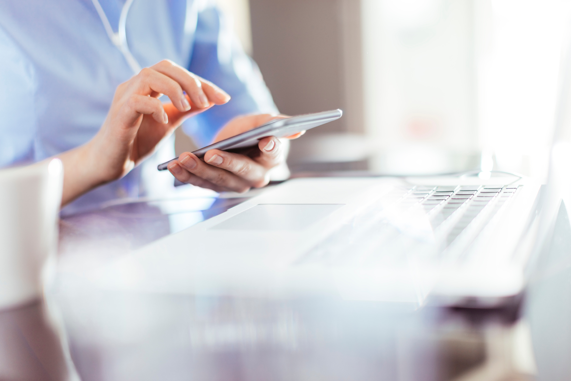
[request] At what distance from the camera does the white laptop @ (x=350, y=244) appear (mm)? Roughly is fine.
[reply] 333
